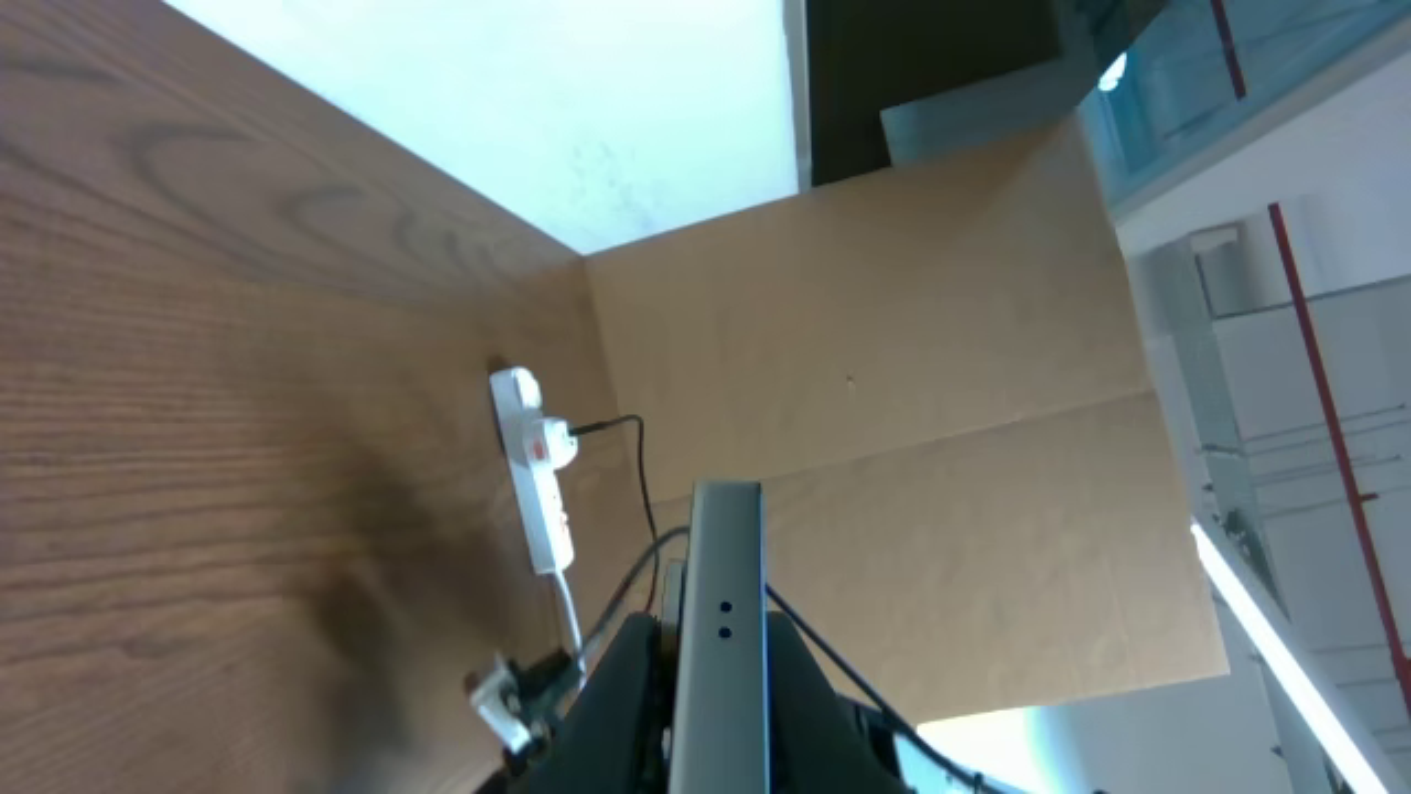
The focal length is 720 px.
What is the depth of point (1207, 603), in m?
0.99
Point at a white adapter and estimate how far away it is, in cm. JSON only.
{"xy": [541, 444], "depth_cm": 69.8}
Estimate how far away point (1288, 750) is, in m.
3.01
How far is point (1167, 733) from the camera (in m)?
3.14
